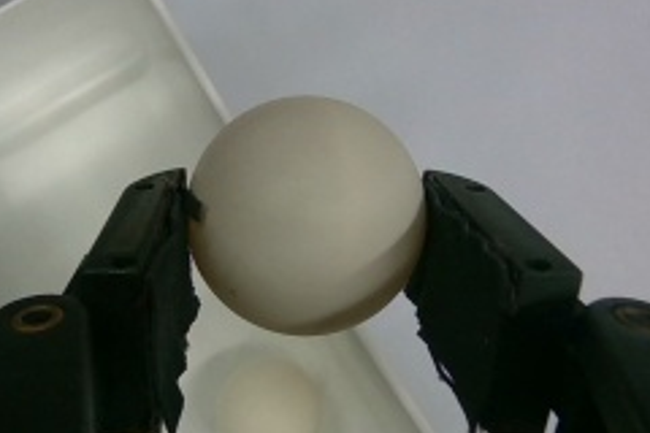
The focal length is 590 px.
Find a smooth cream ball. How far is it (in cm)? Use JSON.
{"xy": [293, 288], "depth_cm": 8.9}
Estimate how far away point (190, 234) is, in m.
0.10
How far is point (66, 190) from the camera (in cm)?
26.4
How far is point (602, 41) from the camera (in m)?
0.27
